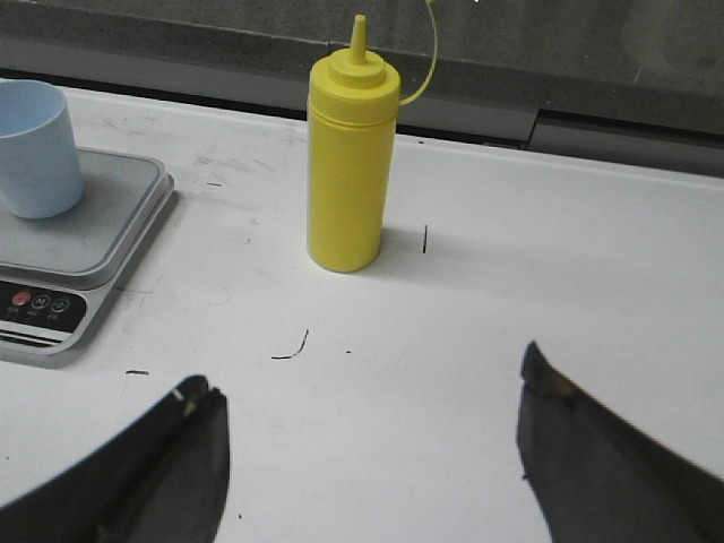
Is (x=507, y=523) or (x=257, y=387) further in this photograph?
(x=257, y=387)

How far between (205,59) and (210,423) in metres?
0.546

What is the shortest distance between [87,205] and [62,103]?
0.084m

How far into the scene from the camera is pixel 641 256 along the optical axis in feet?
1.658

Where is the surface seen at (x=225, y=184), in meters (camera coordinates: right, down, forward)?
(-0.127, -0.070, 0.534)

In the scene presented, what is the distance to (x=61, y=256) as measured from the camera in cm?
41.5

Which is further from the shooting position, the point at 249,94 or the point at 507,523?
the point at 249,94

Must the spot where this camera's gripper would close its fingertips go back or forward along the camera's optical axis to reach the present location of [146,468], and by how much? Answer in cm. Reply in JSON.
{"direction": "back", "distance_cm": 3.7}

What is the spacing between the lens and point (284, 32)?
55.8 centimetres

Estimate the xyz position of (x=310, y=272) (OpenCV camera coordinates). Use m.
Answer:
(-0.040, 0.011, 0.465)

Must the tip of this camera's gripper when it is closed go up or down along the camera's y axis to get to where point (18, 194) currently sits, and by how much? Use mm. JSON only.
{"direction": "up", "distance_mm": 79}

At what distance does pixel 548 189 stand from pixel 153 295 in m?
0.387

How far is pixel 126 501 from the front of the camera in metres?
0.073

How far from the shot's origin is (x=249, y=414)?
0.372 m

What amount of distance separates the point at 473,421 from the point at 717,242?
1.058ft

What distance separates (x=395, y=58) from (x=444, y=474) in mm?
389

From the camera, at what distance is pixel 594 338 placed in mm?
437

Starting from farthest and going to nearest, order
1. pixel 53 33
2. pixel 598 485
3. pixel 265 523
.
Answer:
pixel 53 33 → pixel 265 523 → pixel 598 485

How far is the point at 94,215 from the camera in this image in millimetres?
444

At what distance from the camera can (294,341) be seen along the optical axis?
1.364 ft

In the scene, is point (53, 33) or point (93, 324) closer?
point (93, 324)

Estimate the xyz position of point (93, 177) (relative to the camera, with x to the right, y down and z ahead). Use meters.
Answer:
(-0.223, -0.068, 0.472)

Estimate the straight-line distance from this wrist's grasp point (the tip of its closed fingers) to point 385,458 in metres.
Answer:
0.259

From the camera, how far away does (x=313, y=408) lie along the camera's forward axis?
378mm

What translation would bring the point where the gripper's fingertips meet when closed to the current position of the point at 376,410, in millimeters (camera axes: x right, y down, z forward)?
(9, 71, 264)

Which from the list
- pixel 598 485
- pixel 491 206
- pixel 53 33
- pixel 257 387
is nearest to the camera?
pixel 598 485

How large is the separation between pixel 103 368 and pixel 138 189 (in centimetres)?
15.6
